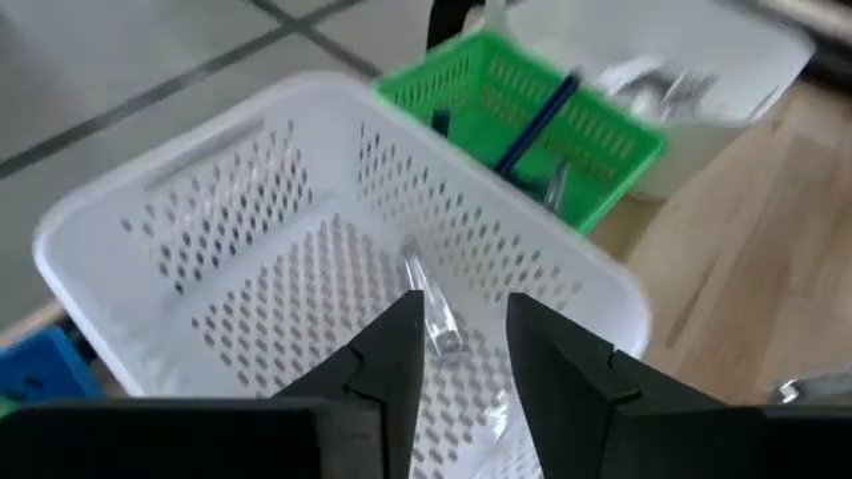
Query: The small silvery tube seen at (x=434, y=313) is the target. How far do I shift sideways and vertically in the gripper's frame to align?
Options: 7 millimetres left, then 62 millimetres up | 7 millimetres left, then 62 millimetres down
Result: 7 millimetres left, then 62 millimetres down
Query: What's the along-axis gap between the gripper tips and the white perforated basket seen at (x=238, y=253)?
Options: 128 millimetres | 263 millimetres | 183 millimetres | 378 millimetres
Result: 128 millimetres
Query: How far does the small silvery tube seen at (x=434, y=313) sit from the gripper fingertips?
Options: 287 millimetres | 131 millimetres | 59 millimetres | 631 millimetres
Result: 131 millimetres
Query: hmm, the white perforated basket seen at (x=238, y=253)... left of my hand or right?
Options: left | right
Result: left
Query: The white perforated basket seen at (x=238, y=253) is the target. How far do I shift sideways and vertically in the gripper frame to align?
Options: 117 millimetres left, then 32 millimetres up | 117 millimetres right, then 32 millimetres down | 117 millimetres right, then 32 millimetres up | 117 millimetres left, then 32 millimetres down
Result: 117 millimetres left, then 32 millimetres down
